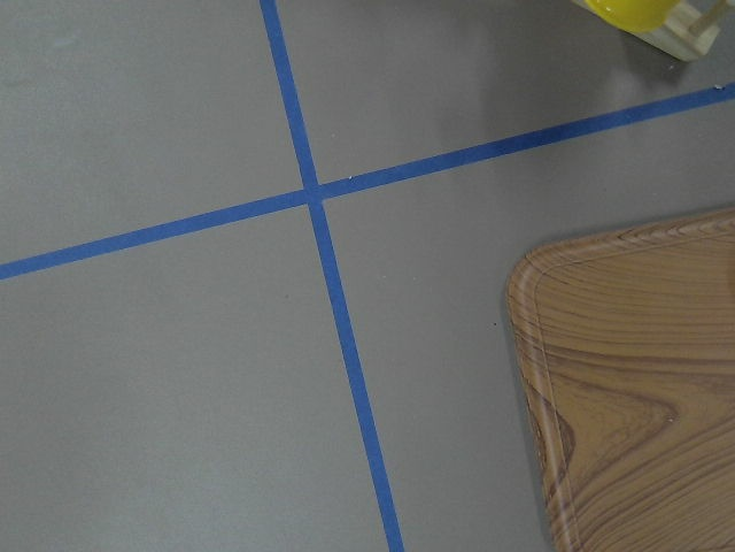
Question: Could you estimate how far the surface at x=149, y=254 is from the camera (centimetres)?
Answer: 35.9 centimetres.

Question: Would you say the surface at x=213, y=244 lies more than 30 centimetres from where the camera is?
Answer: Yep.

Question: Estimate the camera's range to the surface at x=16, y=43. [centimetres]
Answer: 36.0 centimetres.

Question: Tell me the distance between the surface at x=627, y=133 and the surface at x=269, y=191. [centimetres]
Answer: 23.2 centimetres.

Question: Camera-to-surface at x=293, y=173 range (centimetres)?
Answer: 35.1 centimetres.

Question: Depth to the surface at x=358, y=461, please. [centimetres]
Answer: 35.3 centimetres.

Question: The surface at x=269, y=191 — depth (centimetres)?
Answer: 35.2 centimetres.

